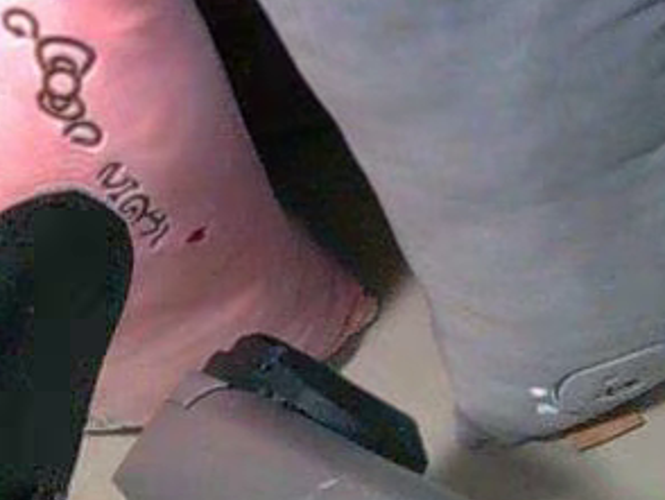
From this vantage point, how far off is the surface at (x=26, y=209)?
It's about 93 millimeters away.

Need the farther of the surface at (x=118, y=238) and the surface at (x=501, y=200) from the camera.
The surface at (x=501, y=200), it's more distant.

How far off is the surface at (x=10, y=227) from whoever took this picture?
I'd say 87 millimeters.

Estimate how far the surface at (x=501, y=200) lies from the surface at (x=26, y=209) in the physical scene.
I'd say 319 millimeters.

Between the surface at (x=143, y=168) and the surface at (x=412, y=247), what's the distance?
Best guess: 148 millimeters.

From the camera, how far is the surface at (x=412, y=247)?
I'd say 454 millimeters.

